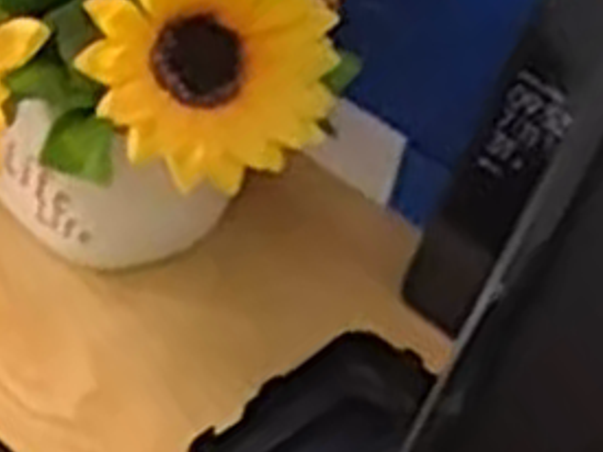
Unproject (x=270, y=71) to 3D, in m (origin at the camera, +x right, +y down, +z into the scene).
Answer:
(-0.011, -0.057, 0.595)

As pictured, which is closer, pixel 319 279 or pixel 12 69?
pixel 12 69

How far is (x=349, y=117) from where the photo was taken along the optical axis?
2.398 feet

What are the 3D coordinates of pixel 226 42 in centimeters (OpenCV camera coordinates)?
(-2.8, -6.8, 60.5)

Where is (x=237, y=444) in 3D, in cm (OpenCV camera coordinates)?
(-2.4, 8.1, 60.6)

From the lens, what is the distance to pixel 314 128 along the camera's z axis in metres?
0.585

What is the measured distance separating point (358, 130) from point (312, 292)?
7.8 centimetres

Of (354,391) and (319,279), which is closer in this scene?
(354,391)

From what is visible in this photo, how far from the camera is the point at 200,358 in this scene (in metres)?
0.705

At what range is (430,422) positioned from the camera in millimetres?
479

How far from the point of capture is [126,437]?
2.024 feet

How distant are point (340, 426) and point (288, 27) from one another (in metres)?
0.158

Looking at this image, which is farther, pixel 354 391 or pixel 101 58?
pixel 354 391

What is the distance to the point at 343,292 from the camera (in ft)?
2.368

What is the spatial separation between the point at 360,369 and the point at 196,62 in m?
0.138

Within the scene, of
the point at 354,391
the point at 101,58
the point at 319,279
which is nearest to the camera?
the point at 101,58

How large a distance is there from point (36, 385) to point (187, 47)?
0.149 m

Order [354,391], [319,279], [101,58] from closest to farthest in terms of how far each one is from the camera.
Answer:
1. [101,58]
2. [354,391]
3. [319,279]

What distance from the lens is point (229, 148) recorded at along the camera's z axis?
581 mm

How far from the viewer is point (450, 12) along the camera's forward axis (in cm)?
68.3

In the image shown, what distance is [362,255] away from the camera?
72.3cm

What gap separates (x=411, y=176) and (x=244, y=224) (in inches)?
3.52

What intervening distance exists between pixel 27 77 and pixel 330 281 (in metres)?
0.179
